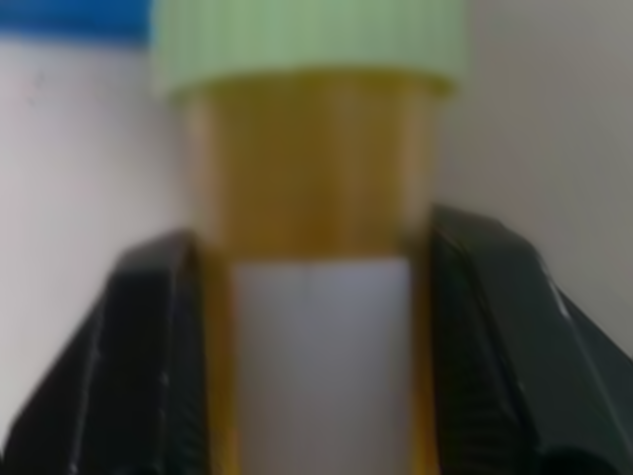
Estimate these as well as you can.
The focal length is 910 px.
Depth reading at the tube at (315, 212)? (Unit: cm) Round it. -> 9 cm
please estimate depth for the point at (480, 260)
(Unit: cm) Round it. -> 9 cm
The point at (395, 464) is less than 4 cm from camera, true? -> no
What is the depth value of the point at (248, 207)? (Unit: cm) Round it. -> 9 cm
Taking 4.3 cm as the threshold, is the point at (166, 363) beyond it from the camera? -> yes
